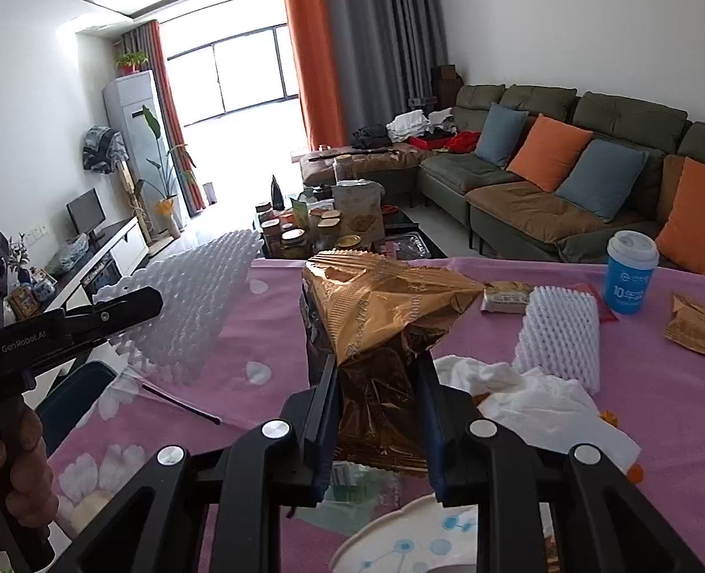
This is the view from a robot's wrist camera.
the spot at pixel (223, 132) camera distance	377.2 cm
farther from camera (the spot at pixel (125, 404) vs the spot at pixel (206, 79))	The spot at pixel (206, 79)
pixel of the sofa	(629, 125)
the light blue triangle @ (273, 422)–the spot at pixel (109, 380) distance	Not in view
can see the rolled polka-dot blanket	0
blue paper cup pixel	(629, 278)
